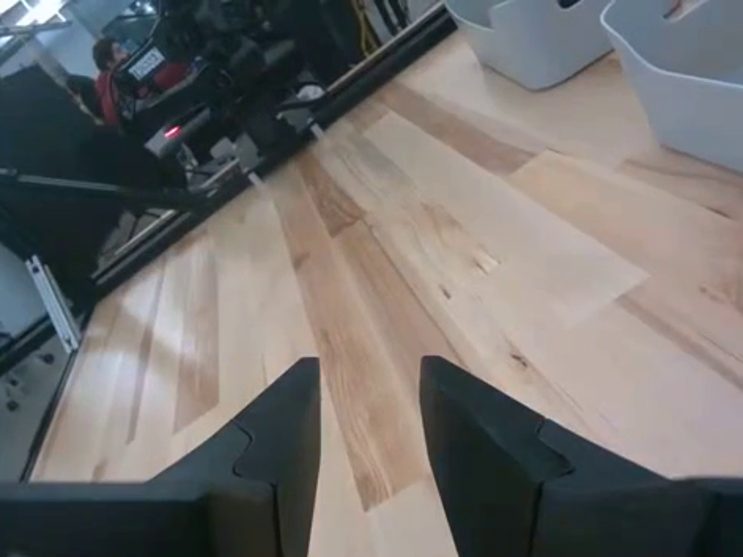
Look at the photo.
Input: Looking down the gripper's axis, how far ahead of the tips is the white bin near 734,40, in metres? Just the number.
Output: 0.227
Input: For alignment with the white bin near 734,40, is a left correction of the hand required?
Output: no
